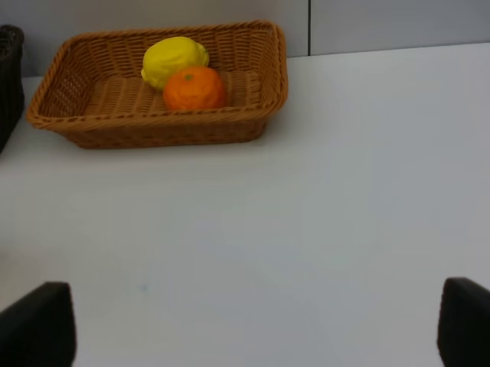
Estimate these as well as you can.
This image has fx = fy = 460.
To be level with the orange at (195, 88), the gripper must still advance 434 mm.
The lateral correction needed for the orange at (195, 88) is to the left.
